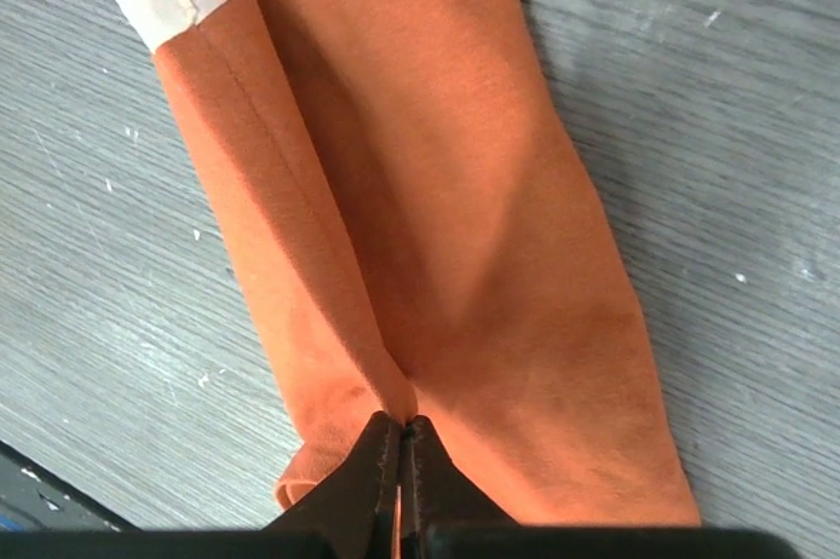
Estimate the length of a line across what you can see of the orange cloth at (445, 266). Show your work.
Actual size ~ 9.4 cm
Edge pixels: (254, 320), (606, 221)
Apparent size = sqrt((606 - 254)**2 + (320 - 221)**2) = 366 px
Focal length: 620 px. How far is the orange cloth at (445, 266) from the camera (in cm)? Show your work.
Distance = focal length * actual size / apparent size = 620 * 9.4 / 366 = 15.9 cm
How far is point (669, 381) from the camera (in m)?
0.15
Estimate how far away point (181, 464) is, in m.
0.25
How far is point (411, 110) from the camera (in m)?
0.13
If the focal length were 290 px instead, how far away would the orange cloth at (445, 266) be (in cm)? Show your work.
Distance = focal length * actual size / apparent size = 290 * 9.4 / 366 = 7.4 cm
